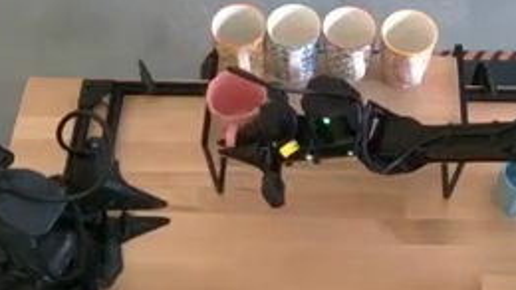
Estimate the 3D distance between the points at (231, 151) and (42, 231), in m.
0.295
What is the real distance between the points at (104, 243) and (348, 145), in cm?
34.6
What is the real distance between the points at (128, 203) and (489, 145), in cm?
44.6
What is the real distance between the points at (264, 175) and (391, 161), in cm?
17.2
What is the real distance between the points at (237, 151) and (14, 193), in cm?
35.4
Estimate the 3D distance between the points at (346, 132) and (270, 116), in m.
0.102
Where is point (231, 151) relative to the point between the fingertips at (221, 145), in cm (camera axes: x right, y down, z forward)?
1.7, 1.0, -1.6
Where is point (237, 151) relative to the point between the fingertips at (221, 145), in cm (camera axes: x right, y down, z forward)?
2.6, 1.0, -2.2
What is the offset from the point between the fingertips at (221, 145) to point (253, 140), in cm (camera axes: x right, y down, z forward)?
4.7, -0.9, -0.1
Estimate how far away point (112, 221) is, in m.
0.718
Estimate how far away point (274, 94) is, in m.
0.910
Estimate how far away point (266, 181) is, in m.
0.852
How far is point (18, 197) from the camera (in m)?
0.597
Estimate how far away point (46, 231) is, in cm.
69.7
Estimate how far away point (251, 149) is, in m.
0.895
